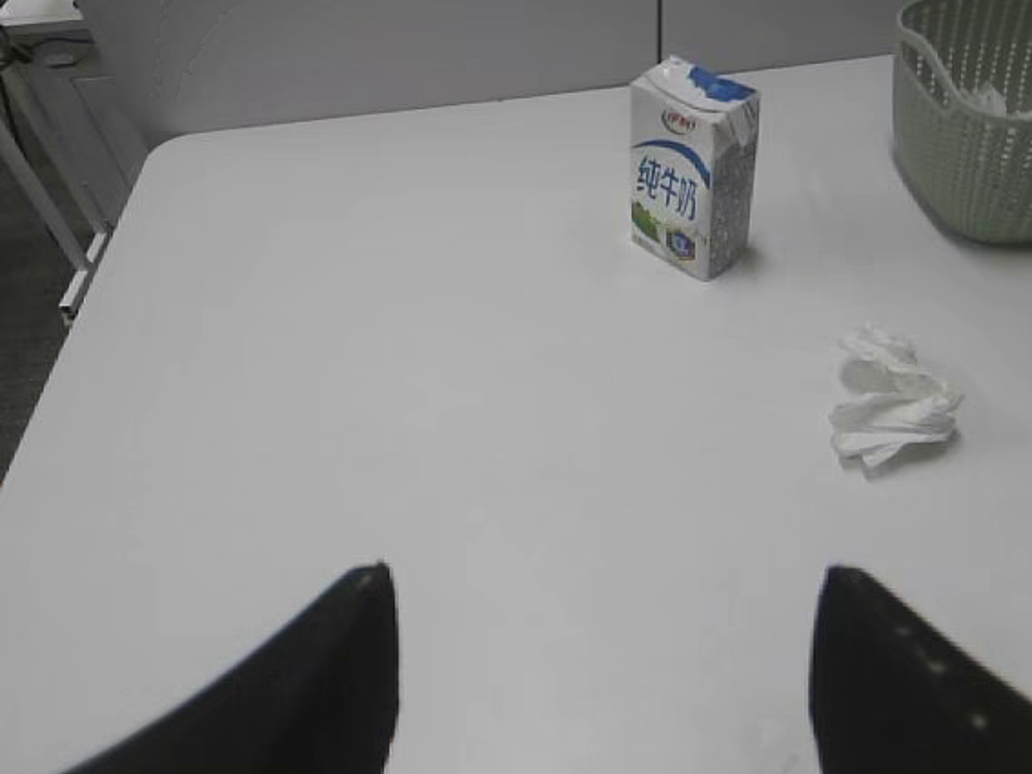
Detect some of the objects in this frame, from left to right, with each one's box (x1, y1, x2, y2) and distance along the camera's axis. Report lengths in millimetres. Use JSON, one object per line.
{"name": "milk carton", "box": [630, 56, 759, 280], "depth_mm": 451}
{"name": "crumpled white tissue", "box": [830, 324, 963, 470], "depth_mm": 414}

